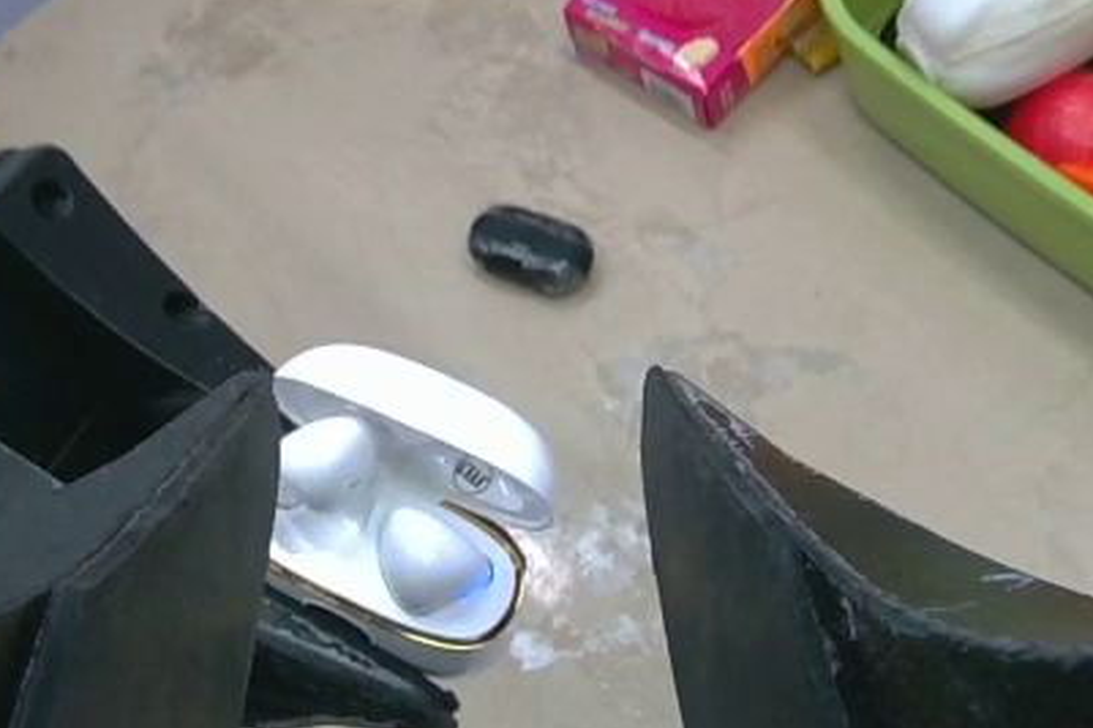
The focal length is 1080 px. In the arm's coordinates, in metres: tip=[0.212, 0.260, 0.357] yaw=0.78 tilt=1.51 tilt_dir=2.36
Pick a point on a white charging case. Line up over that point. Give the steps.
White charging case: at (459, 459)
Where the gripper would land: (486, 475)
Gap right in the image: about -0.004 m
Gap up in the image: about 0.003 m
Image right, in the arm's axes = (cos(yaw), sin(yaw)) = (cos(0.78), sin(0.78)) = (0.711, 0.703)
Image up, in the arm's axes = (-sin(yaw), cos(yaw)) = (-0.703, 0.711)
Move = gap right * image right + gap up * image up = -0.004 * (0.711, 0.703) + 0.003 * (-0.703, 0.711) = (-0.005, -0.001) m
Target = tip + move = (0.212, 0.260) + (-0.005, -0.001) = (0.207, 0.259) m
Distance to move = sqrt((-0.005)^2 + (-0.001)^2) = 0.005 m
Already lined up (within 0.02 m)? 0.005 < 0.02, so yes
